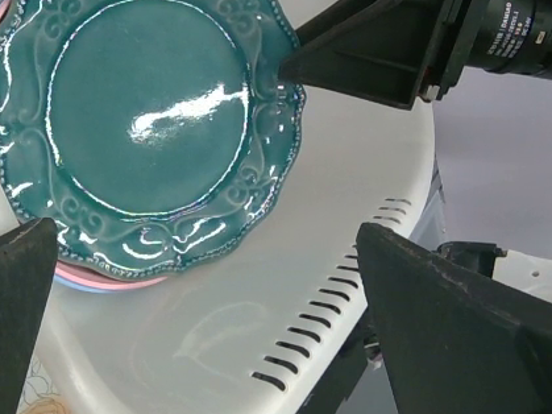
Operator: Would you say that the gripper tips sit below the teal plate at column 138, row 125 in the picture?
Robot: Yes.
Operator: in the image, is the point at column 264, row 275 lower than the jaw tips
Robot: Yes.
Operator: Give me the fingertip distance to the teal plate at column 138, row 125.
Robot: ~17.1 centimetres.
